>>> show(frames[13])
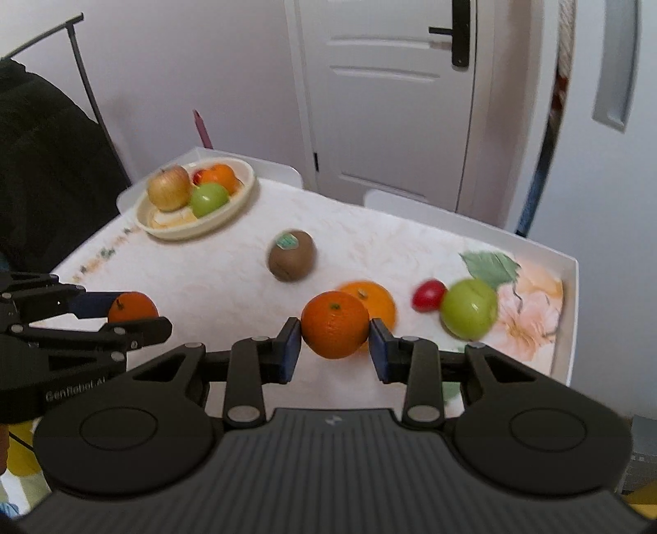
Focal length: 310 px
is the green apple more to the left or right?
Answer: right
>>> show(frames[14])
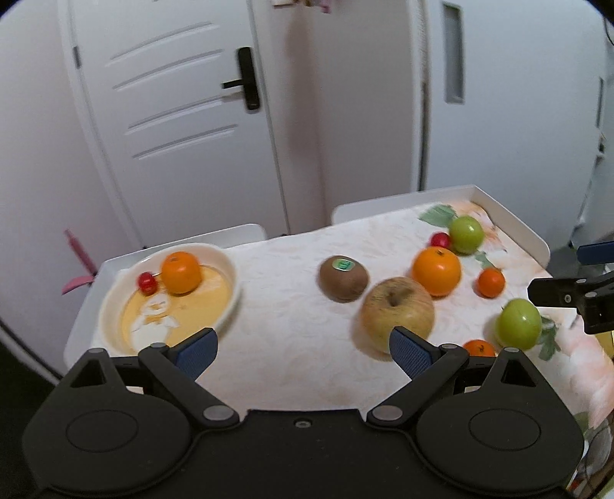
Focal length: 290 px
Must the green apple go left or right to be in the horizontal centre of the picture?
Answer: left
